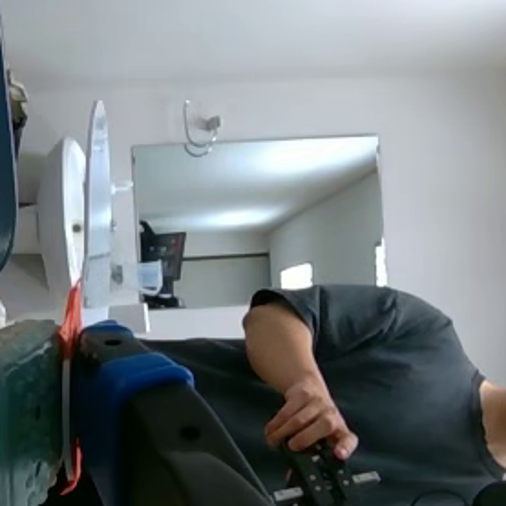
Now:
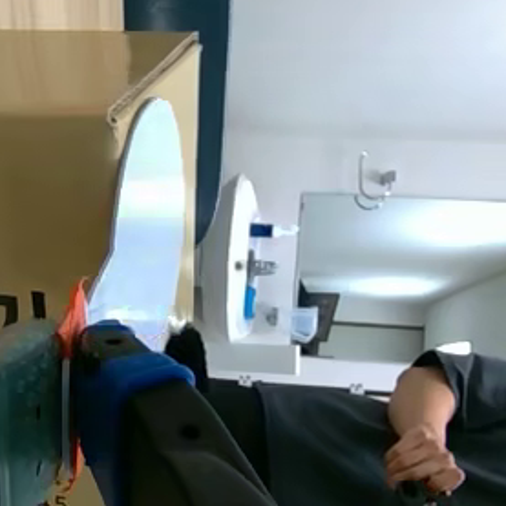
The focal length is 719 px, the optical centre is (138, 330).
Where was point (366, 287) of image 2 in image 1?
[209, 222]
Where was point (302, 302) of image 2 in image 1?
[146, 253]
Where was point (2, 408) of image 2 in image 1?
on the gripper
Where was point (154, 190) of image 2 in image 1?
out of view
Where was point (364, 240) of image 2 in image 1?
[200, 179]
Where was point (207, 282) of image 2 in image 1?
[46, 247]
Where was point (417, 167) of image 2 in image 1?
[238, 109]
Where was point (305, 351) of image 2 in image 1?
[154, 304]
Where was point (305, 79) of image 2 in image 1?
[117, 32]
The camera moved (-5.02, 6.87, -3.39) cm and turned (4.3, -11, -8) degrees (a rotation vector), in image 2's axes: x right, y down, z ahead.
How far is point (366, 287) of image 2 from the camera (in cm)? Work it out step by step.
In image 1: (209, 222)
Lens distortion: small
Without the rotation = (209, 222) rotated by (-4.3, 11, 8) degrees = (363, 295)
Disparity in y = 295 - 287 = 8 px, too small to triangulate
Depth: about 330.8 cm
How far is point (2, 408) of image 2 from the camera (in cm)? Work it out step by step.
In image 1: it moves with the camera, so can't triangulate
Depth: about 10.3 cm
